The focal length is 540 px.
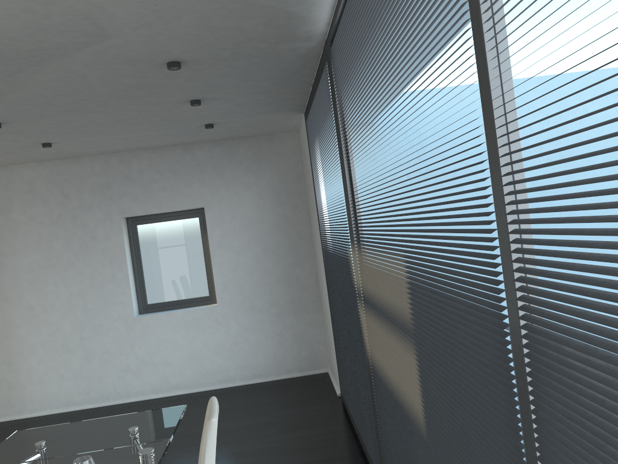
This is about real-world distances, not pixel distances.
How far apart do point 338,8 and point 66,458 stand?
96.7 inches

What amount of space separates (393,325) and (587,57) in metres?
1.65

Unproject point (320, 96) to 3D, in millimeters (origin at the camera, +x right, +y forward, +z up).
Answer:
(76, 3650, 924)

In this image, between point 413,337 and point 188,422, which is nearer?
point 413,337

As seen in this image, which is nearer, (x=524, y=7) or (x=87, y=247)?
(x=524, y=7)

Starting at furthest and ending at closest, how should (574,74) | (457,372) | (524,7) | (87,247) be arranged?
(87,247)
(457,372)
(524,7)
(574,74)

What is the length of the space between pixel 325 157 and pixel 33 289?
12.3 ft

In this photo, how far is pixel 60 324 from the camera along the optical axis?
5.77 meters

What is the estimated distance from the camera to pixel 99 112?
4.03 meters

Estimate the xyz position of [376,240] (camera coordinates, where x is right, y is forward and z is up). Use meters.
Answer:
(0.32, 2.53, -0.04)

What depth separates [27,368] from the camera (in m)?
5.75

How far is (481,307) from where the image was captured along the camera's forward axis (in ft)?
4.13

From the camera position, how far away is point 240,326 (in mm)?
5912

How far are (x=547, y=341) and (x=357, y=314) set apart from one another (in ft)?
7.64

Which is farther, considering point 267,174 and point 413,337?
point 267,174

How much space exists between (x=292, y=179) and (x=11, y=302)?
10.8 feet

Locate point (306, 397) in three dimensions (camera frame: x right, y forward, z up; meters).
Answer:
(-0.02, 5.17, -1.60)

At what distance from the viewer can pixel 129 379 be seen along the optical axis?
5.83m

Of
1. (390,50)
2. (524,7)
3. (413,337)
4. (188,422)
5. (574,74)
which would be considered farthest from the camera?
(188,422)

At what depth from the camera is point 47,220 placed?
576cm

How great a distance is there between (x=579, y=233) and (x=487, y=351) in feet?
1.66

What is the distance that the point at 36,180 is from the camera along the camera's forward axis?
5.75m

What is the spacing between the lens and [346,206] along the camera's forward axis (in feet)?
10.4
